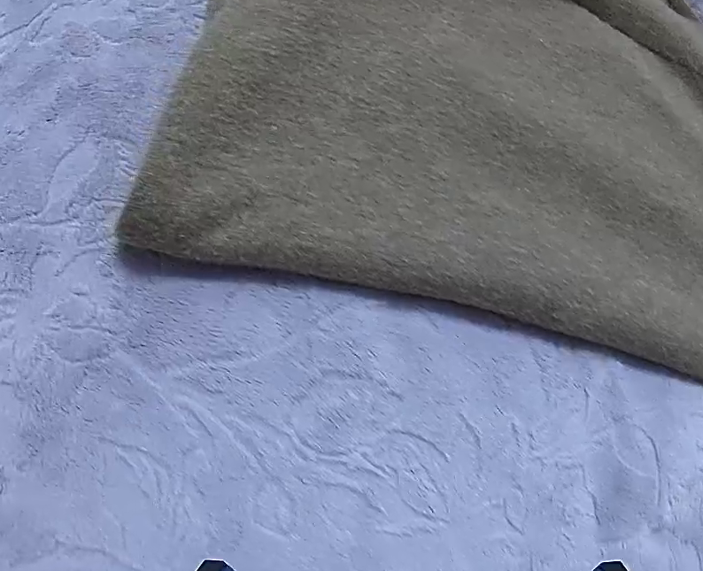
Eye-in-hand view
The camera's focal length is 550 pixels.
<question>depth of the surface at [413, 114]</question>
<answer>20.3 cm</answer>
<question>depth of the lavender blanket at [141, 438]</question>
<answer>16.2 cm</answer>
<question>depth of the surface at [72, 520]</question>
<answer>14.7 cm</answer>
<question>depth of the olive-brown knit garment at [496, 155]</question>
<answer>20.8 cm</answer>
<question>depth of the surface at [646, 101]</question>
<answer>25.3 cm</answer>
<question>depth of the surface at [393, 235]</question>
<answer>18.4 cm</answer>
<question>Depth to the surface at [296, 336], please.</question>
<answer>18.5 cm</answer>
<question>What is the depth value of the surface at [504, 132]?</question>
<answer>21.3 cm</answer>
